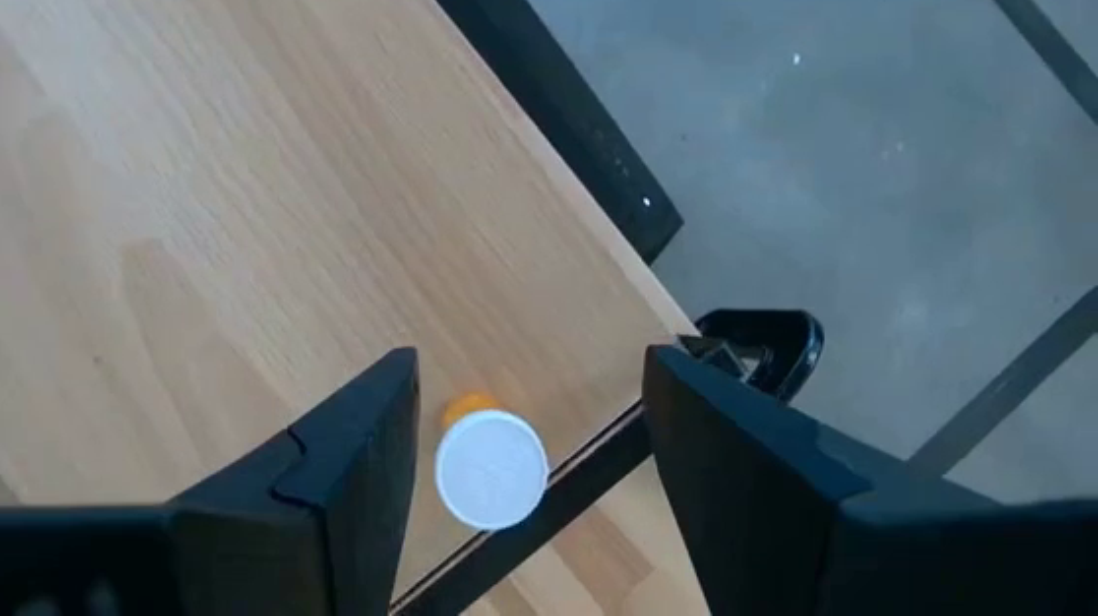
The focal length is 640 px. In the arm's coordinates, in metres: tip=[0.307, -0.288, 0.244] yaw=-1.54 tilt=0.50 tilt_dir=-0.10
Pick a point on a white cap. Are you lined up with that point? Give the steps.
White cap: pixel (492, 457)
Where the gripper would land: (493, 361)
Error right in the image: about -0.005 m
Error up in the image: about -0.021 m
Image right, in the arm's axes = (cos(yaw), sin(yaw)) = (cos(-1.54), sin(-1.54)) = (0.031, -1.000)
Image up, in the arm's axes = (-sin(yaw), cos(yaw)) = (1.000, 0.031)
Move = error right * image right + error up * image up = -0.005 * (0.031, -1.000) + (-0.021) * (1.000, 0.031) = (-0.021, 0.004) m
Target = tip + move = (0.307, -0.288) + (-0.021, 0.004) = (0.286, -0.284) m
Distance to move = sqrt((-0.021)^2 + 0.004^2) = 0.021 m
Lined up (within 0.02 m)? 0.021 >= 0.02, so no
